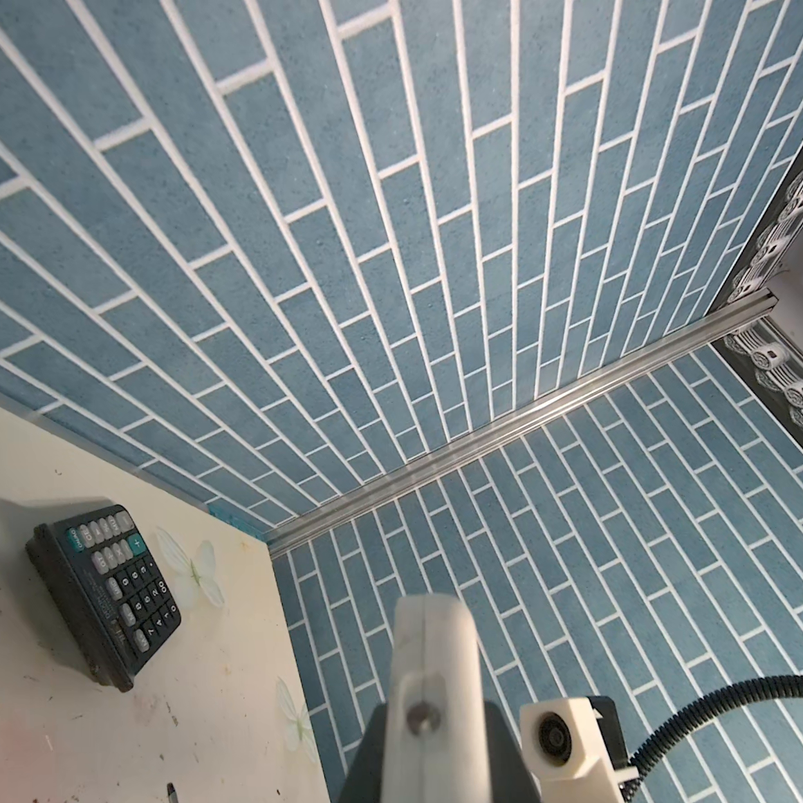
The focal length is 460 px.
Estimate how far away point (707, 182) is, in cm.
52.9
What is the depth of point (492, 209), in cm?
44.2
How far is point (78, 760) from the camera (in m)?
0.30
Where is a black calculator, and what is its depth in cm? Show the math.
Location: (102, 596)
Endpoints: (70, 518), (148, 661)
Size in pixels = √((148 - 70)² + (661 - 518)²) = 163 px
Actual size ≈ 11.9 cm
Distance = focal length · actual size / size in pixels = 460 · 11.9 / 163 = 33.6 cm
